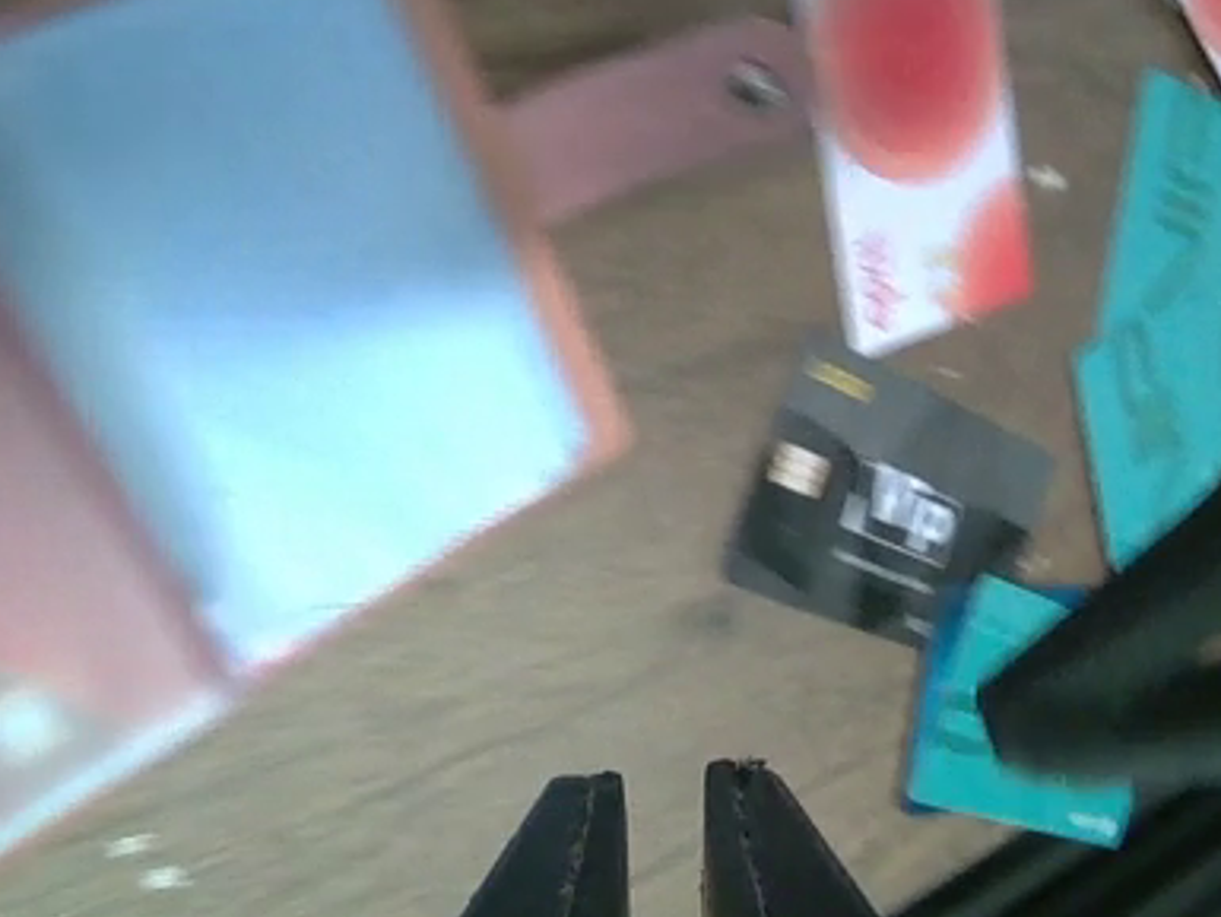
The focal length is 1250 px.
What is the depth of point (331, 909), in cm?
21.0
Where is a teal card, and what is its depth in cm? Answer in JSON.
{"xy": [953, 769], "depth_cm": 28.7}
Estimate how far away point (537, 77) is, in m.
0.213
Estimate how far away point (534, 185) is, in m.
0.213
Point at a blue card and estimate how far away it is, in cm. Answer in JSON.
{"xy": [1194, 166], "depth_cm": 31.2}
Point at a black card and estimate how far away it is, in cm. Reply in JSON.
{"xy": [889, 493], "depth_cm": 26.8}
